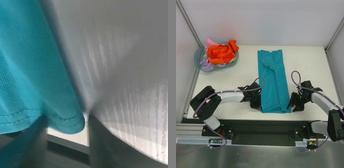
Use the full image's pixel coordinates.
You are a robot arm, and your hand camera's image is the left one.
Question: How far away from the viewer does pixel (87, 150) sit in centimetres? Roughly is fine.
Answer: Roughly 20 centimeters

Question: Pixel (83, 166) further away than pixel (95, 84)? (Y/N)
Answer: Y

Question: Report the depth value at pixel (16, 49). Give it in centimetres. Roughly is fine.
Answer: Roughly 11 centimeters

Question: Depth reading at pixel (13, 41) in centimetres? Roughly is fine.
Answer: Roughly 10 centimeters

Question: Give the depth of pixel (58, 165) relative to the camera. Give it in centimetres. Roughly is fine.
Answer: Roughly 26 centimeters

